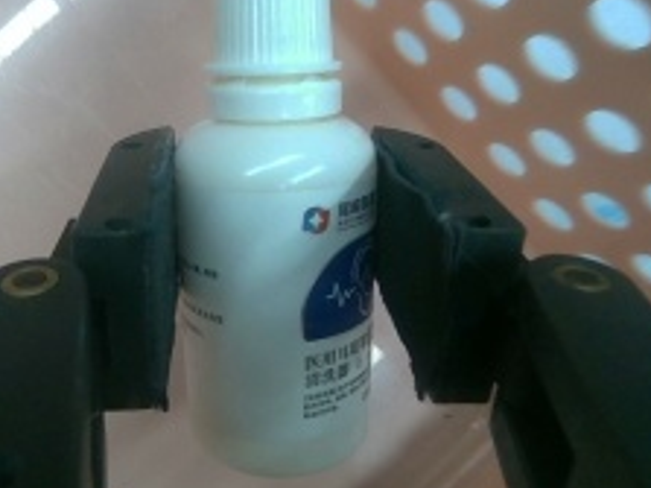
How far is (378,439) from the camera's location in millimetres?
152

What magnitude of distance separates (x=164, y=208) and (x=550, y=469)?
60 millimetres

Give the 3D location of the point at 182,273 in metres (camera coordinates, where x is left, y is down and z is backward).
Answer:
(0.024, 0.005, -0.106)

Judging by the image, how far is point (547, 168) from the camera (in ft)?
0.416

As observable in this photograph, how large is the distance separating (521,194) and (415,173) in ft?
0.172

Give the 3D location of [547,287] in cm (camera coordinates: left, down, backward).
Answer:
(-2.6, 0.5, -7.9)

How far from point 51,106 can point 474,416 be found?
0.399ft

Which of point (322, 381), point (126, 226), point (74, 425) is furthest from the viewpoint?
point (322, 381)

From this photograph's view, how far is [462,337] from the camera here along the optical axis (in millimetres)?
86

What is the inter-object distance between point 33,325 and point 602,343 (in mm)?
60

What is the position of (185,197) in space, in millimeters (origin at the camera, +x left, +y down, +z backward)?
(23, -8, -100)

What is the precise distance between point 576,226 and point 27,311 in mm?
107

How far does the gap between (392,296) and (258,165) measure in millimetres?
30

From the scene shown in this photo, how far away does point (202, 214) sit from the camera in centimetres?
9.9

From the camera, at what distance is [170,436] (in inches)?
5.59

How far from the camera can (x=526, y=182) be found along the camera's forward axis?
136 millimetres

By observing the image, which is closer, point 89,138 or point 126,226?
point 126,226

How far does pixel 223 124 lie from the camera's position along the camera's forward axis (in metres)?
0.100

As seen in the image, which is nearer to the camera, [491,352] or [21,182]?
[491,352]

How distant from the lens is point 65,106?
0.135 m

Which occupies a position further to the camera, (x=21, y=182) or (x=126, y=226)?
(x=21, y=182)

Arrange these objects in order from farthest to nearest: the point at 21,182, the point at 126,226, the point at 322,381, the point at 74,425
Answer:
the point at 21,182 > the point at 322,381 > the point at 126,226 > the point at 74,425

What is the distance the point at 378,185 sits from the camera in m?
0.106
